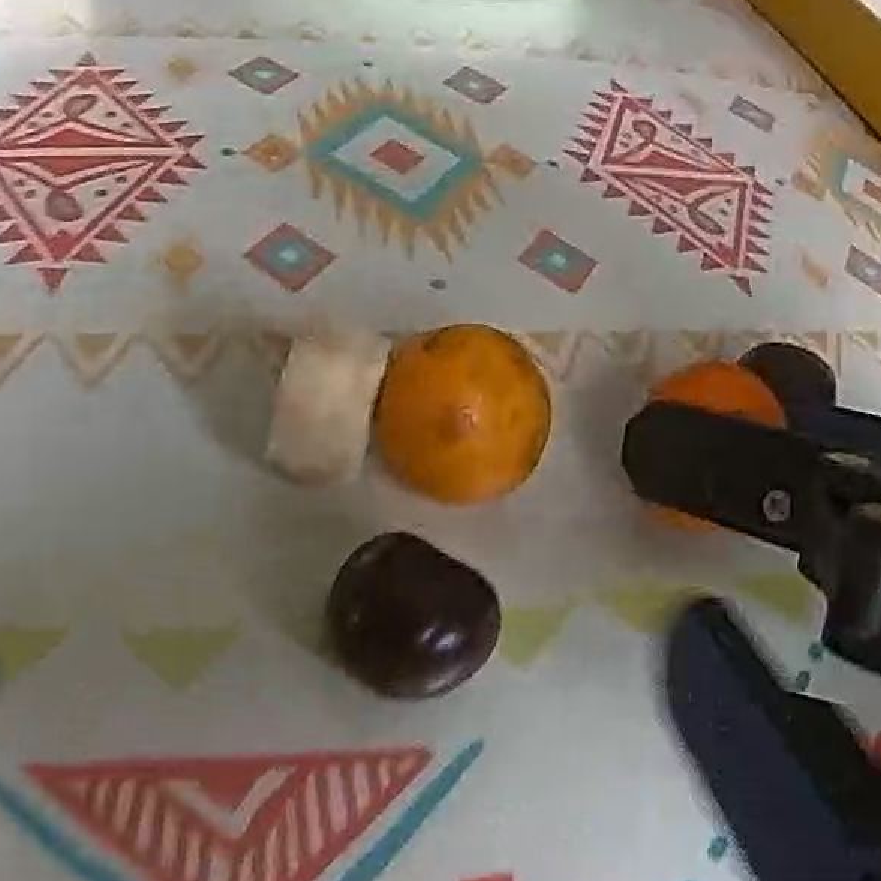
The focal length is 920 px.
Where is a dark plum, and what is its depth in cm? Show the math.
Pixel: (412, 613)
Endpoints: (334, 579), (484, 664)
Apparent size = √((484 − 334)² + (664 − 579)²) = 172 px
Actual size ≈ 2.8 cm
Depth = focal length × actual size ÷ apparent size = 920 × 2.8 ÷ 172 = 15.0 cm
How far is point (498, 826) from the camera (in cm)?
13.4
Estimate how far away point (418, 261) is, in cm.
22.9
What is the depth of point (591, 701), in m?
0.152
